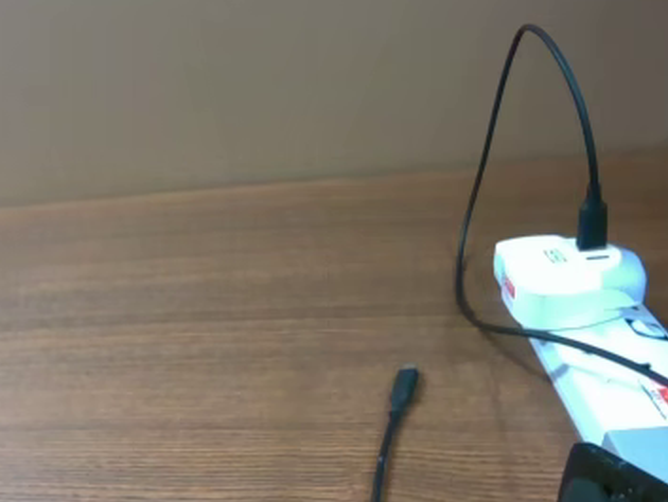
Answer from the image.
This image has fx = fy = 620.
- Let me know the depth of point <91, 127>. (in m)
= 0.591
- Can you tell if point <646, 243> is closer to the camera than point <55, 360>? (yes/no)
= No
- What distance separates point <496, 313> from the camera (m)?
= 0.405
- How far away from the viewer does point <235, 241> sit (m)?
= 0.519
